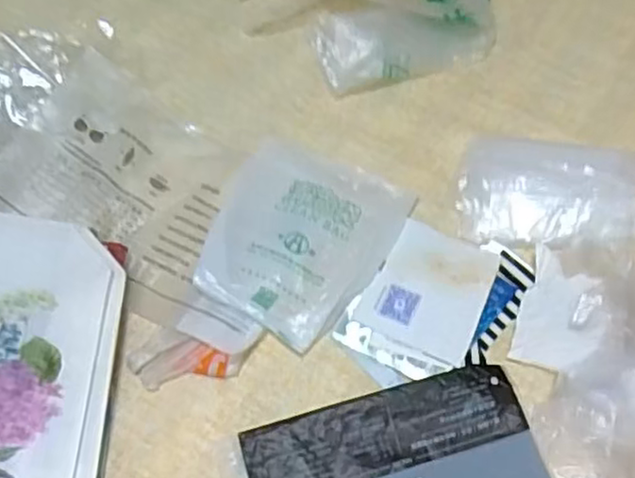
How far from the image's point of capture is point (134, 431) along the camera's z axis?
26.28 inches

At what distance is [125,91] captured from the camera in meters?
0.780

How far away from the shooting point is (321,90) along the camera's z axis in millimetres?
828

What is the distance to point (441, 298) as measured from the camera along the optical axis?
70.8cm

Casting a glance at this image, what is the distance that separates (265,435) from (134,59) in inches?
18.10

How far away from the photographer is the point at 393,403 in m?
0.669

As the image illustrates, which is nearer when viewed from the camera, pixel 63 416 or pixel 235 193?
pixel 63 416

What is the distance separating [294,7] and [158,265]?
0.363 m

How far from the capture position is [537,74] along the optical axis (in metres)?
0.814

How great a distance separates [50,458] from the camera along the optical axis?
2.062 feet

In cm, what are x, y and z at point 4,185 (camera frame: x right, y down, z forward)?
(-31.0, -5.1, 73.0)

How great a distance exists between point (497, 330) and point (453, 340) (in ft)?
0.162

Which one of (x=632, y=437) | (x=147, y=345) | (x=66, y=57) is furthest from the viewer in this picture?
(x=66, y=57)

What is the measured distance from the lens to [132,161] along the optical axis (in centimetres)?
77.3

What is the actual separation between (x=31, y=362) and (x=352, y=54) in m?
0.465

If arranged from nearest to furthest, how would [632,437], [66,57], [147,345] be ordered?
1. [632,437]
2. [147,345]
3. [66,57]

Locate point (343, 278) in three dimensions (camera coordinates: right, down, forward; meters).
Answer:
(0.027, 0.040, 0.706)

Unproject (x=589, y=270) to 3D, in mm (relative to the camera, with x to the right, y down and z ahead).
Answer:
(279, 32, 696)

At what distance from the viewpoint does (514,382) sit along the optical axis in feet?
2.230

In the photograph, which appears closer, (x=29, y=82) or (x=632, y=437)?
(x=632, y=437)

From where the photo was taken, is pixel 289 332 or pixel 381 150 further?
pixel 381 150

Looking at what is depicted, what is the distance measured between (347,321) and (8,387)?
12.67 inches

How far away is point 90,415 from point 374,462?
10.49 inches
